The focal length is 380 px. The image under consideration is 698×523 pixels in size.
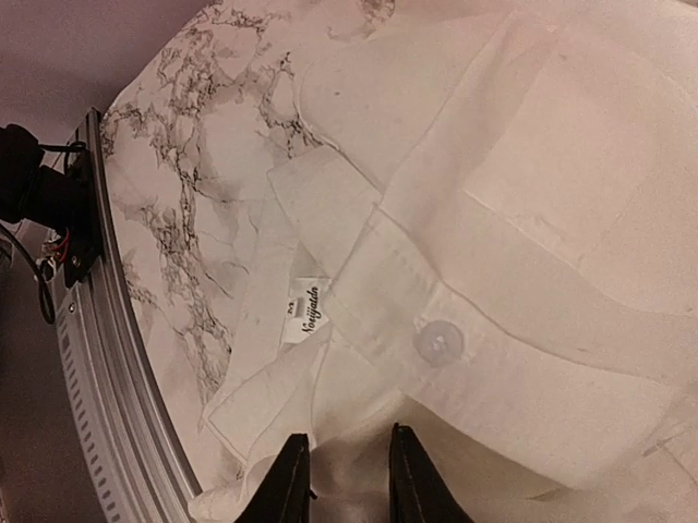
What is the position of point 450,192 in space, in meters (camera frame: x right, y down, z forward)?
(0.034, -0.020, 0.111)

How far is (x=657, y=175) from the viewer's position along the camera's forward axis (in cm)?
9.4

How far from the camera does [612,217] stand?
9.8cm

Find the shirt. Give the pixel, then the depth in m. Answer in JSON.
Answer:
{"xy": [568, 162], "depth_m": 0.107}

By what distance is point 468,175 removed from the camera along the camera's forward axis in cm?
11.3

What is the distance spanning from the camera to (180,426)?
210 mm

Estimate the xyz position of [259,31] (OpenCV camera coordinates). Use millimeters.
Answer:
(-77, -216, 307)

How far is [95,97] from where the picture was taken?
45.8 cm

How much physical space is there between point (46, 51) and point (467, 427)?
62.4cm

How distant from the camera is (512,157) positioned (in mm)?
113

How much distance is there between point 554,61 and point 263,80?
0.223m

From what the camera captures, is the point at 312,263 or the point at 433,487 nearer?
the point at 433,487

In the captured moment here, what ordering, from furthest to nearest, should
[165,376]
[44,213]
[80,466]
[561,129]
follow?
[44,213] → [80,466] → [165,376] → [561,129]

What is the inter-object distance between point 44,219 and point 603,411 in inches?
17.32

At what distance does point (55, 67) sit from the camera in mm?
385

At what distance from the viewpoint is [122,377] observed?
0.248m

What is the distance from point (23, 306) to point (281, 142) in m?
0.456

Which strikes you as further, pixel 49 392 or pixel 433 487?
pixel 49 392
